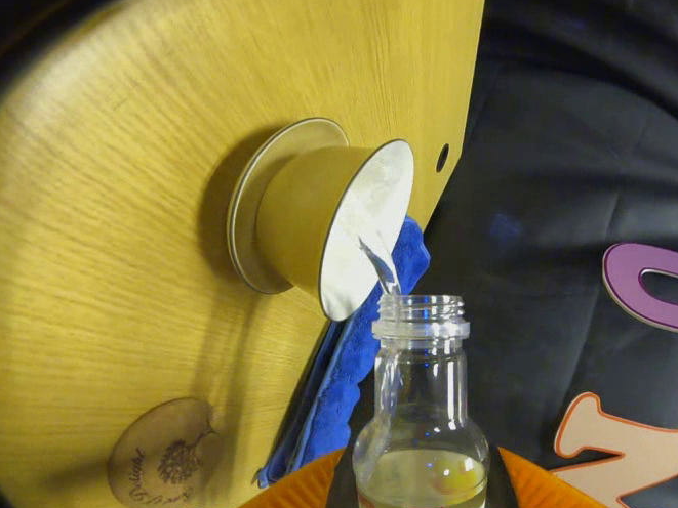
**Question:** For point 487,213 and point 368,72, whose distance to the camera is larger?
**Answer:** Point 487,213

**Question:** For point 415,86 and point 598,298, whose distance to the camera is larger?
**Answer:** Point 598,298

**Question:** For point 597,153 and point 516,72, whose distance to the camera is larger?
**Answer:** Point 516,72

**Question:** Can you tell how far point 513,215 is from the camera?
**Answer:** 56.2 centimeters

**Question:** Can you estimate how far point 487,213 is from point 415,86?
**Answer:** 35.4 centimeters

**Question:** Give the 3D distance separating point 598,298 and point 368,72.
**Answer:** 52.1 centimeters

